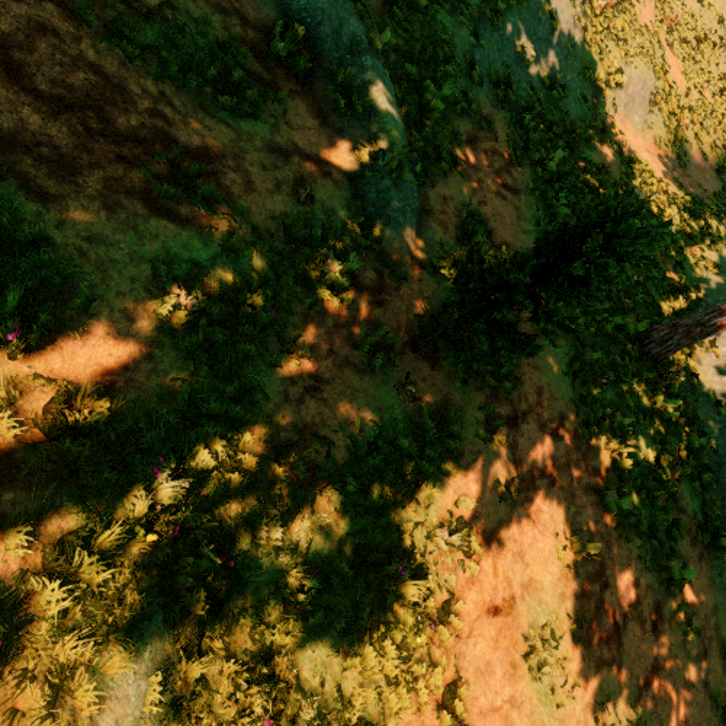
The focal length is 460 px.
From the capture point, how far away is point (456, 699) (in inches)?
219

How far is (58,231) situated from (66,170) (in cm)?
67

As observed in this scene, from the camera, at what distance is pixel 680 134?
18068 millimetres

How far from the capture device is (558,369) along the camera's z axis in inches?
387

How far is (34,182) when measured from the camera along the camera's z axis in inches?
168

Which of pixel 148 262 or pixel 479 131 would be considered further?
pixel 479 131

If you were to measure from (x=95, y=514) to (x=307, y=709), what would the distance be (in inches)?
111

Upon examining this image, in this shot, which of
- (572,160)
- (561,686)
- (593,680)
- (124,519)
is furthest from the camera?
(572,160)

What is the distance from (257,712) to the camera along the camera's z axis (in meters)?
4.27

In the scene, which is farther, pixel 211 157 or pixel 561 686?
pixel 561 686

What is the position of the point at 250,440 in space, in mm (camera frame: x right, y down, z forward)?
(-1246, 862, 5095)

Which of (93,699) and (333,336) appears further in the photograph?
(333,336)

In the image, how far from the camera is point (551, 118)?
1329cm

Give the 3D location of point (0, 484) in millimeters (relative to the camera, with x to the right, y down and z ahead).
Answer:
(-2675, 897, 3392)

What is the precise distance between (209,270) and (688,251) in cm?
1564

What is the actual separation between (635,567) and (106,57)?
11907mm

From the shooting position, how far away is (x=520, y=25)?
485 inches

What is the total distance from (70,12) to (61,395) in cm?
424

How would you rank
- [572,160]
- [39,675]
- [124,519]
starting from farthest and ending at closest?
[572,160] → [124,519] → [39,675]

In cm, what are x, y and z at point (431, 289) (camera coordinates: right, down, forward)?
(120, -128, 820)

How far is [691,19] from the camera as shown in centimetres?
2367

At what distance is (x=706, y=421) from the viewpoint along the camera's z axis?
12408mm

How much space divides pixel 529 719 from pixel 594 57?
1720cm
